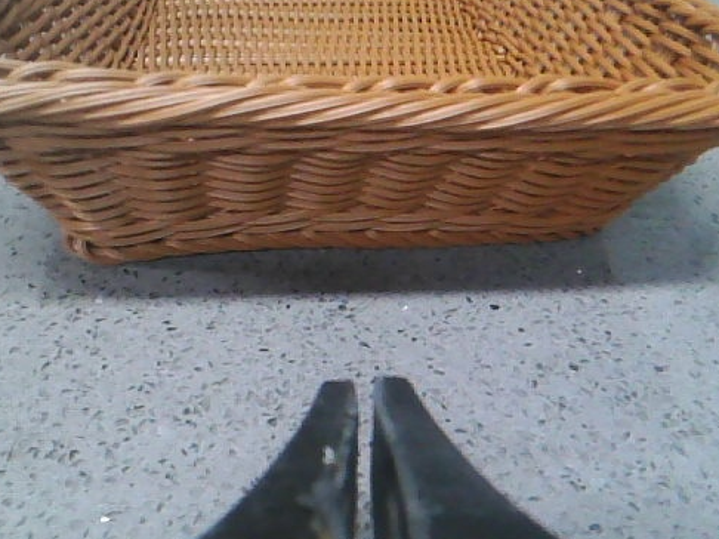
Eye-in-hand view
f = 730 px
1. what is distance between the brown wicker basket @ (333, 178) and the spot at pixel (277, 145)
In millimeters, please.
21mm
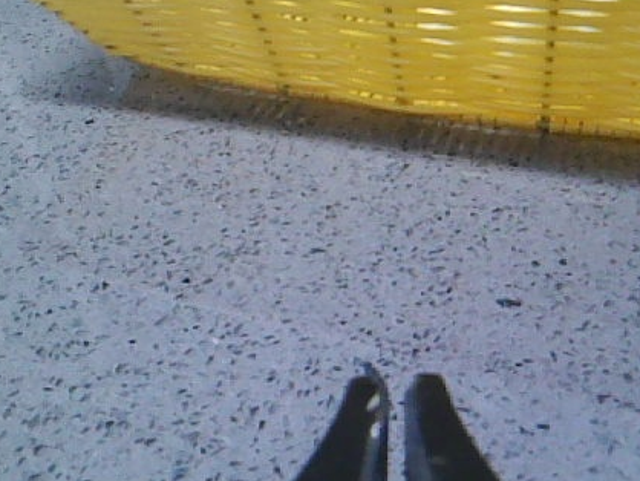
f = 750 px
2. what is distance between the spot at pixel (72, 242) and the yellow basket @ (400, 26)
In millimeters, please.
112mm
